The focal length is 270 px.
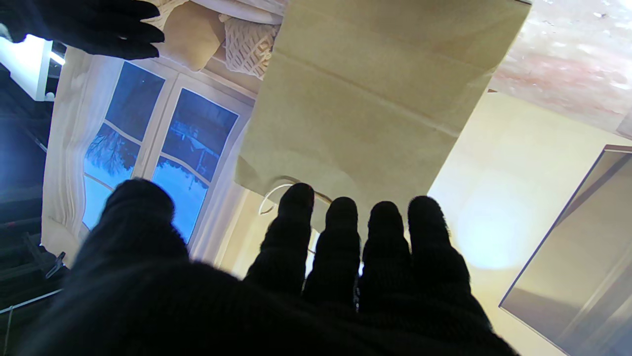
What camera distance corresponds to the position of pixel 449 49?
0.227 metres

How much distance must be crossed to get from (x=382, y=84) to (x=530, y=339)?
2.295 feet

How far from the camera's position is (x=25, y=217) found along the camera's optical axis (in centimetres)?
261.4

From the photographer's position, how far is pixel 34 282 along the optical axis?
2.286 metres

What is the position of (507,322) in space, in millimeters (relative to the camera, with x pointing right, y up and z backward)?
(429, -337, -607)

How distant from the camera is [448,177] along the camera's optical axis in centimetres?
63.2

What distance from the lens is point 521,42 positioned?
11.36 inches

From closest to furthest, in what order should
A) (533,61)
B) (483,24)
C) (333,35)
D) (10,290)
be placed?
(483,24) < (333,35) < (533,61) < (10,290)

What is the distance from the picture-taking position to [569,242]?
55.4cm

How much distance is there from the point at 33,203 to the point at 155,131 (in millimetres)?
3141

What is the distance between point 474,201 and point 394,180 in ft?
1.517

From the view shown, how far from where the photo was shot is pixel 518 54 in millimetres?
325

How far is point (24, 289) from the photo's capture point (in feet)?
7.296

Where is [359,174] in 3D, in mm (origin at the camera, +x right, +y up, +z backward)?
(41, 0, -269)

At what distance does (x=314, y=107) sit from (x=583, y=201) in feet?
2.015

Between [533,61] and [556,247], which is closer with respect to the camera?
[533,61]

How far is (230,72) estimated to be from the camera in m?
0.786

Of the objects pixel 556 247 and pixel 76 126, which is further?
pixel 76 126

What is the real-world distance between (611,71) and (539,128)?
0.331m

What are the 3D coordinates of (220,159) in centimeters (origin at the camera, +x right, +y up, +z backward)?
(-28.0, 4.3, -77.0)

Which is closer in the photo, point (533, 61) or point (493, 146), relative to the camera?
point (533, 61)

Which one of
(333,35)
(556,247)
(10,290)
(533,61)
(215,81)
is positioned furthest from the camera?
(10,290)

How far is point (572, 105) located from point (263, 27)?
0.707m
